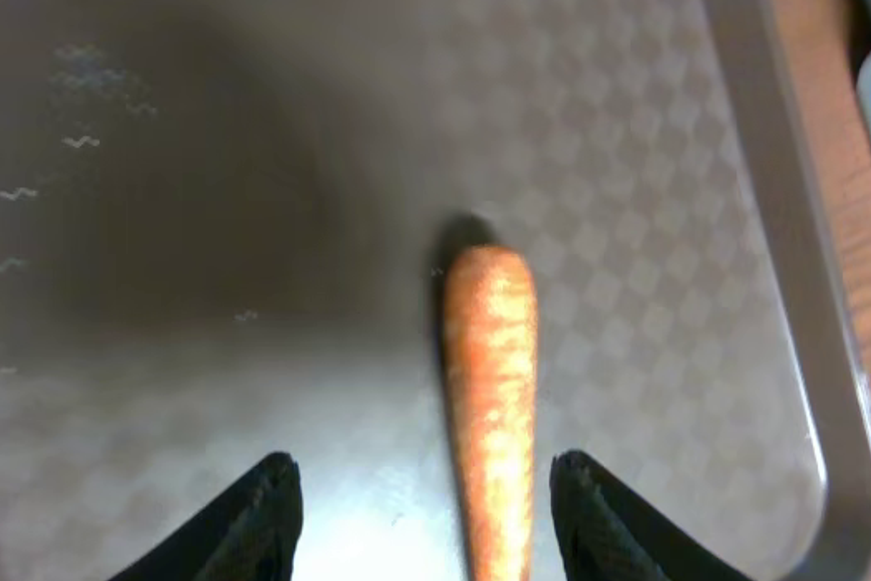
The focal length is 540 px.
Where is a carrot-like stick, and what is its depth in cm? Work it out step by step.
Pixel: (490, 292)
Edge pixels: (452, 415), (533, 415)
Size in pixels = 533 - 452 = 81 px
Real size ~ 2.4 cm
Depth = focal length * real size / size in pixels = 540 * 2.4 / 81 = 16.0 cm
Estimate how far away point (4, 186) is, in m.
0.15
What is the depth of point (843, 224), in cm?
22.1
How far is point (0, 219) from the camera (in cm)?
14.6
